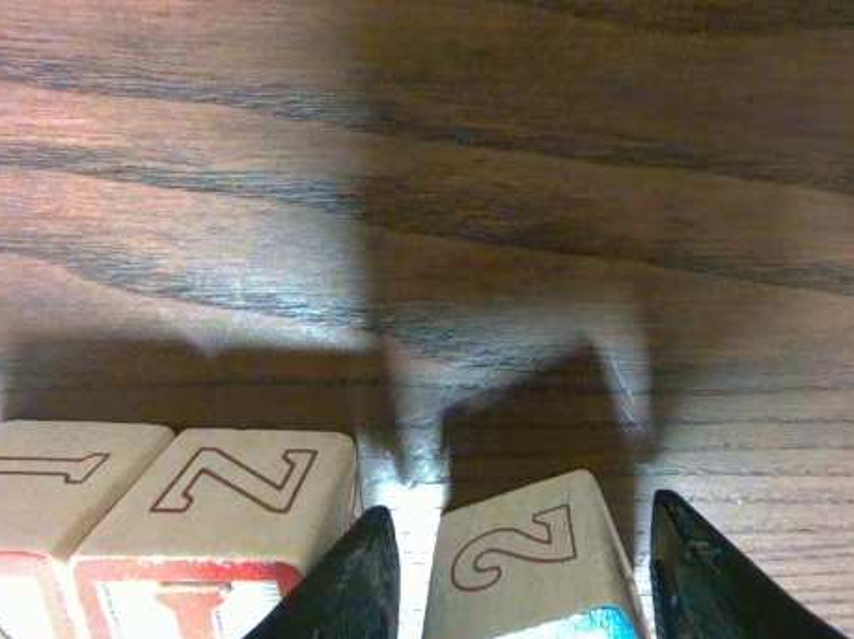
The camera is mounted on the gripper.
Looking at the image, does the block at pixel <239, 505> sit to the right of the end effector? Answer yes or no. No.
